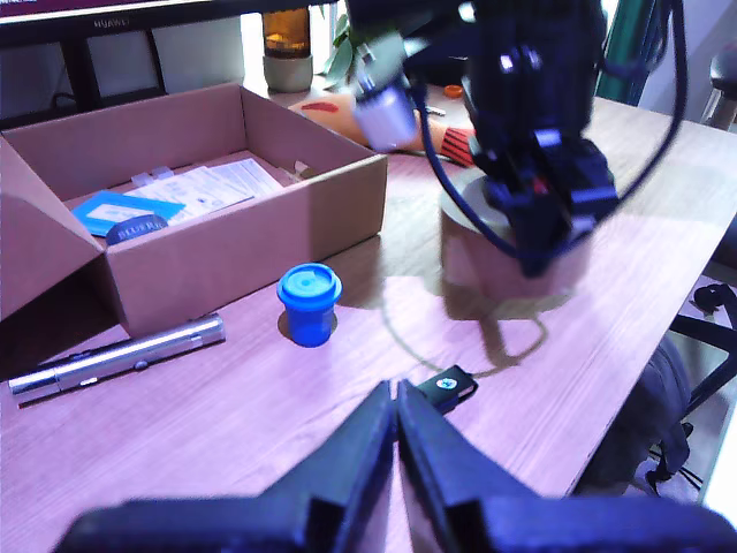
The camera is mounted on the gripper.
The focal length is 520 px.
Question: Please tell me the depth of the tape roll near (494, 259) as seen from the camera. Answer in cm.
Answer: Somewhere near 32.7 cm.

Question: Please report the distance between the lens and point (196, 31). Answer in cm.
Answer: The camera is 66.2 cm from point (196, 31).

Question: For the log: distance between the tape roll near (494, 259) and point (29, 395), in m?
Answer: 0.269 m

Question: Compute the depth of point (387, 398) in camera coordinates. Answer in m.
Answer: 0.118 m or so.

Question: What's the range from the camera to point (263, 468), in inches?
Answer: Point (263, 468) sits about 10.0 in away.

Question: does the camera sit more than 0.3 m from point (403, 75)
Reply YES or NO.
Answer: NO.

